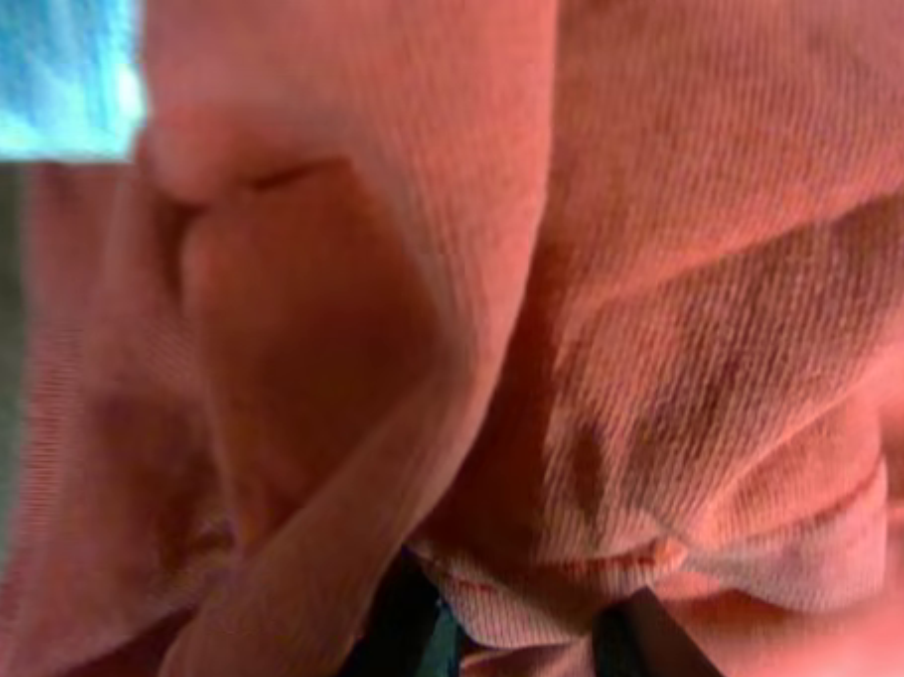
tool tip to the red cloth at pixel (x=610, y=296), distance please
a. 196mm b. 96mm c. 47mm d. 402mm
c. 47mm
